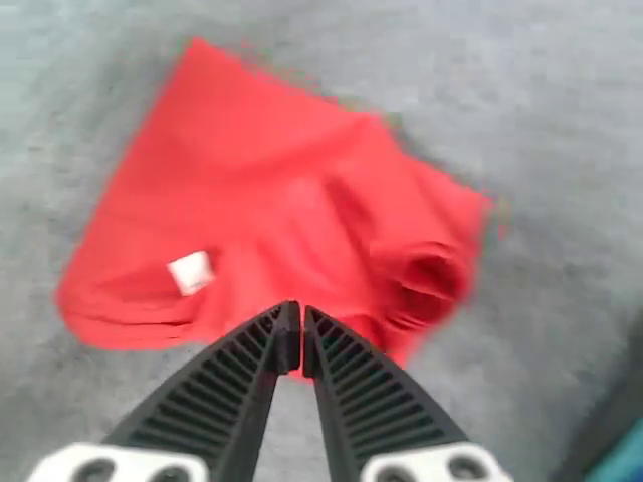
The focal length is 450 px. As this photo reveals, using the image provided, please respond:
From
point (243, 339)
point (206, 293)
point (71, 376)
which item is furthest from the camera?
point (71, 376)

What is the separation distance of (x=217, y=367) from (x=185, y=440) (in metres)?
0.023

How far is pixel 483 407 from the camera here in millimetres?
229

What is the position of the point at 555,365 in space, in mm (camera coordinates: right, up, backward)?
(115, -63, -233)

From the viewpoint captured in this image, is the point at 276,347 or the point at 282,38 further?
the point at 282,38

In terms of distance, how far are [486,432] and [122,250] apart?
0.637 feet

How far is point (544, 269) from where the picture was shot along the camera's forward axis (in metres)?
0.236

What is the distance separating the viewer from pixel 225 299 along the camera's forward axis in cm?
18.8

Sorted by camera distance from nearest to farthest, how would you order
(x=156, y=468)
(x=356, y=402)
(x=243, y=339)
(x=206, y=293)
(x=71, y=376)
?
(x=156, y=468) → (x=356, y=402) → (x=243, y=339) → (x=206, y=293) → (x=71, y=376)

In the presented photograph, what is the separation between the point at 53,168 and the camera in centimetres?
22.5

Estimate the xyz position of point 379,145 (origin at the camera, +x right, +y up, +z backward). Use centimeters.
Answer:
(2.2, 4.3, -20.3)

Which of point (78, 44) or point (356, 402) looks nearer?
point (356, 402)

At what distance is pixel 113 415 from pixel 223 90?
0.164 m

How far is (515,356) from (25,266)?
9.74 inches

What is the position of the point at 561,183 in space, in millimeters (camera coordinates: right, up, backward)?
(122, 31, -241)

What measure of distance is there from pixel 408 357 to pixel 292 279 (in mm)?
79

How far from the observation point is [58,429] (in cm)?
21.6

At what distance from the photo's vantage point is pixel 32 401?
21.7 centimetres

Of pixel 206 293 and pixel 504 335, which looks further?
pixel 504 335

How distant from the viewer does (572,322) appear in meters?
0.235

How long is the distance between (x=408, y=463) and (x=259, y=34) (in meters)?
0.223

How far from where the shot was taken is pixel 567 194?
24.0cm

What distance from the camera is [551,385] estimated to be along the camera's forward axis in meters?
0.232
